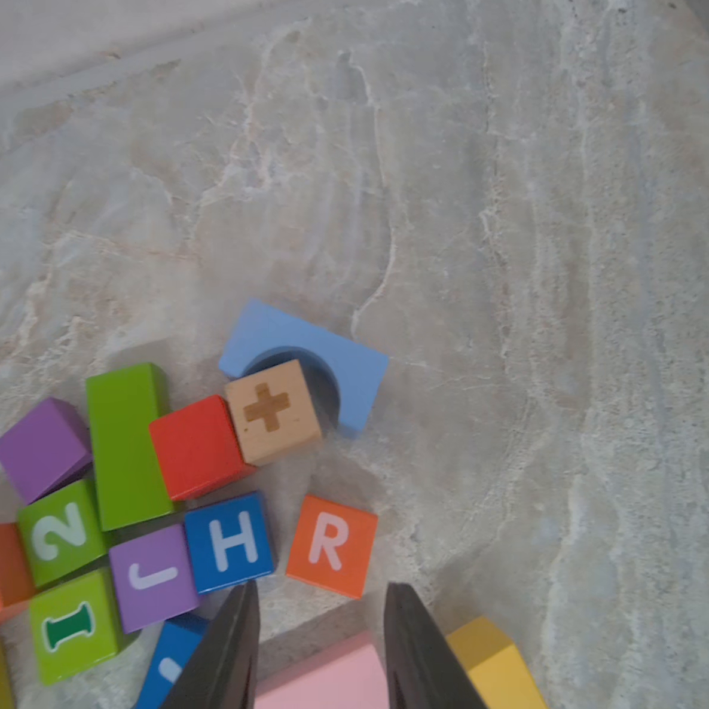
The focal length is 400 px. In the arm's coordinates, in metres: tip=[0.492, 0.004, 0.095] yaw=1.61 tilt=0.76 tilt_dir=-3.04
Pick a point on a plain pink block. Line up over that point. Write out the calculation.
Plain pink block: pixel (340, 679)
Where the gripper would land: (331, 567)
Offset right in the image: about 0.003 m
Offset up in the image: about -0.035 m
Image right, in the arm's axes = (cos(yaw), sin(yaw)) = (cos(1.61), sin(1.61)) = (-0.039, 0.999)
Image up, in the arm's axes = (-sin(yaw), cos(yaw)) = (-0.999, -0.039)
Move = offset right * image right + offset up * image up = 0.003 * (-0.039, 0.999) + (-0.035) * (-0.999, -0.039) = (0.035, 0.004) m
Goal = tip + move = (0.492, 0.004) + (0.035, 0.004) = (0.527, 0.008) m
Length of the move = sqrt(0.035^2 + 0.004^2) = 0.035 m
Already lined up (within 0.02 m)? 0.035 >= 0.02, so no
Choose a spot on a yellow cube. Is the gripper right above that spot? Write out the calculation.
Yellow cube: pixel (488, 654)
Where the gripper would land: (331, 567)
Offset right in the image: about 0.053 m
Offset up in the image: about -0.024 m
Image right, in the arm's axes = (cos(yaw), sin(yaw)) = (cos(1.61), sin(1.61)) = (-0.039, 0.999)
Image up, in the arm's axes = (-sin(yaw), cos(yaw)) = (-0.999, -0.039)
Move = offset right * image right + offset up * image up = 0.053 * (-0.039, 0.999) + (-0.024) * (-0.999, -0.039) = (0.022, 0.054) m
Goal = tip + move = (0.492, 0.004) + (0.022, 0.054) = (0.514, 0.058) m
Length of the move = sqrt(0.022^2 + 0.054^2) = 0.058 m
Lined up (within 0.02 m)? 0.058 >= 0.02, so no
